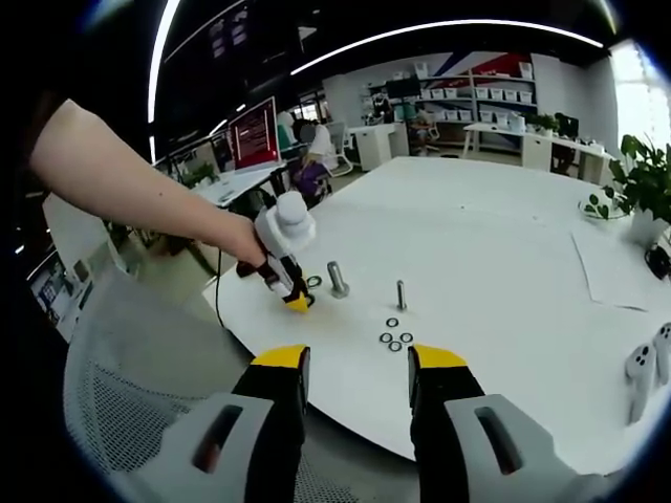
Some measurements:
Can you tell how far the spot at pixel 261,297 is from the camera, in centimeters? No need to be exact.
43
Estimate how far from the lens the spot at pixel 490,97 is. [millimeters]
3124
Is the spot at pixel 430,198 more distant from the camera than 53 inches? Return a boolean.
False
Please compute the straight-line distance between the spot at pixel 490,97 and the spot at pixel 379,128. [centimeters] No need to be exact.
278
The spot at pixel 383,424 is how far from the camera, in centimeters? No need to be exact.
20
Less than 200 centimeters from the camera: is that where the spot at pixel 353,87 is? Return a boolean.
False
